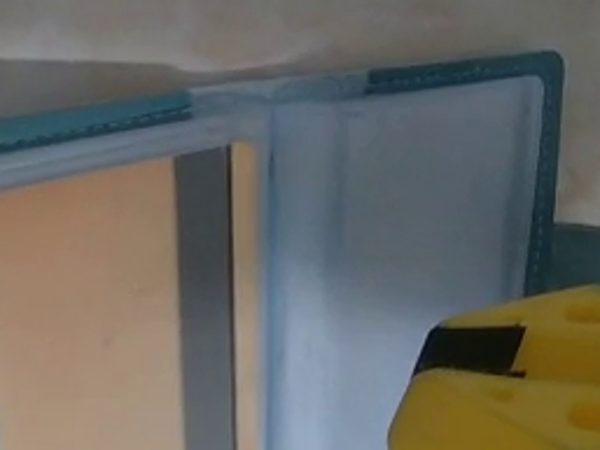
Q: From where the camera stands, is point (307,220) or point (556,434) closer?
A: Point (556,434) is nearer.
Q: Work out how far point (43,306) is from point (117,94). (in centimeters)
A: About 3.7 centimetres, straight-line.
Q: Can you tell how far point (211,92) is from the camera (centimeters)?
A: Maybe 15.5 centimetres.
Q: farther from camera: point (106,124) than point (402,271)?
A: no
